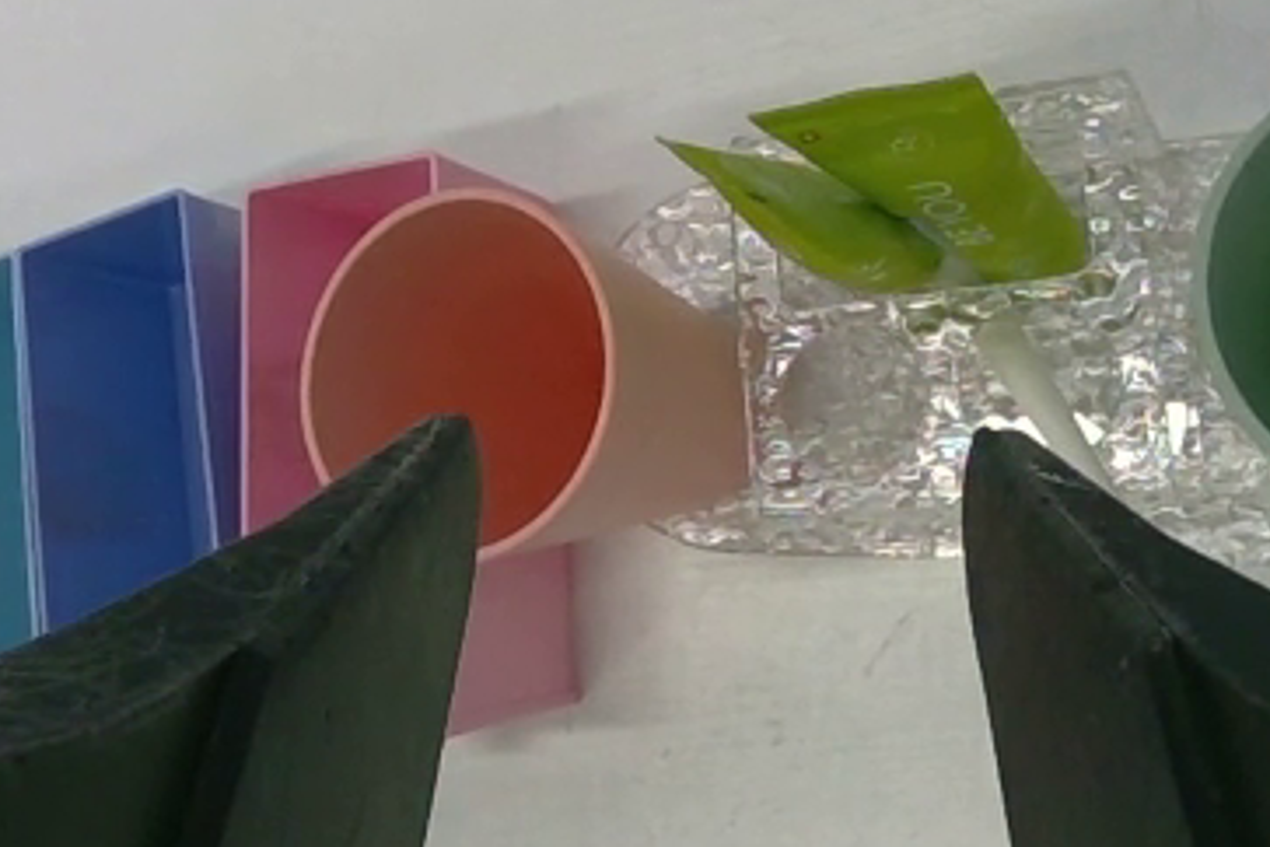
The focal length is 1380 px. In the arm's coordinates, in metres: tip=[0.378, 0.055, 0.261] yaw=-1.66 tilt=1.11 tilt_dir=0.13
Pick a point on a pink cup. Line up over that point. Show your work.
Pink cup: at (628, 446)
Spot straight below the gripper: (1104, 519)
Error right in the picture ≈ -0.088 m
Error up in the picture ≈ 0.014 m
Picture right, in the arm's axes = (cos(yaw), sin(yaw)) = (cos(-1.66), sin(-1.66)) = (-0.089, -0.996)
Picture up, in the arm's axes = (-sin(yaw), cos(yaw)) = (0.996, -0.089)
Move = error right × picture right + error up × picture up = -0.088 × (-0.089, -0.996) + 0.014 × (0.996, -0.089) = (0.022, 0.086) m
Goal = tip + move = (0.378, 0.055) + (0.022, 0.086) = (0.400, 0.141) m
Length of the move = √(0.022² + 0.086²) = 0.089 m
Lined up already (within 0.02 m)? 0.089 ≥ 0.02, so no
